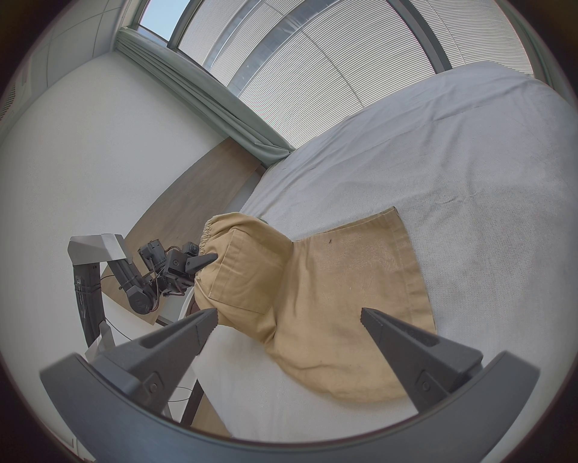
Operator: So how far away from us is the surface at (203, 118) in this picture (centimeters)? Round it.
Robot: around 110 cm
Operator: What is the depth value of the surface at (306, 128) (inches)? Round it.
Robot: around 44 in
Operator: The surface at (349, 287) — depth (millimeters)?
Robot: around 220 mm
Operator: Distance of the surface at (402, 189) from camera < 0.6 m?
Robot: yes
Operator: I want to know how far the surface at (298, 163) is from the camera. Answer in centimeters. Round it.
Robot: around 84 cm
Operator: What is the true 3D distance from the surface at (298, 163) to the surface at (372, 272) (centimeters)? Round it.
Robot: around 77 cm
